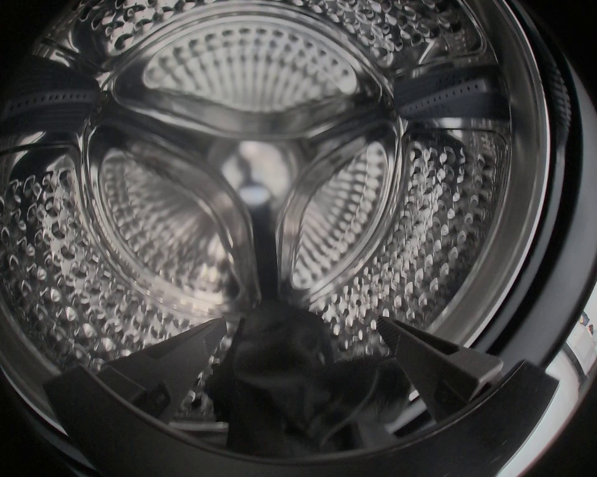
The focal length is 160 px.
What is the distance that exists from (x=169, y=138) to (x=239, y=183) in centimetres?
9.6

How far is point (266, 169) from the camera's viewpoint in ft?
0.541

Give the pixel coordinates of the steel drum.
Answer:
(436, 217)

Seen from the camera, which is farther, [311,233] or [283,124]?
[311,233]

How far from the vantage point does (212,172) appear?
0.154 meters

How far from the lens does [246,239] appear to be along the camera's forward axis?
0.657ft

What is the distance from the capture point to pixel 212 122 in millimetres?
133

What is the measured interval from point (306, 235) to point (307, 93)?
188mm

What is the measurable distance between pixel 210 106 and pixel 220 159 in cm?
6.0

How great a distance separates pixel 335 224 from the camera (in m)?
0.252

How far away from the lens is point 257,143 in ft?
0.498

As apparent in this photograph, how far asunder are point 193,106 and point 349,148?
0.197 metres

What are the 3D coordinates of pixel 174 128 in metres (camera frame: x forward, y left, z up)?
(0.124, 0.131, 0.118)

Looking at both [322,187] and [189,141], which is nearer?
[189,141]

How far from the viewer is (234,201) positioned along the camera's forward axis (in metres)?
0.173

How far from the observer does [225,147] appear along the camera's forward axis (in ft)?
0.479

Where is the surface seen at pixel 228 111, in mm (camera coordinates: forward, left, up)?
(133, 73, 132)

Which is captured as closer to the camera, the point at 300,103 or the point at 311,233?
the point at 300,103
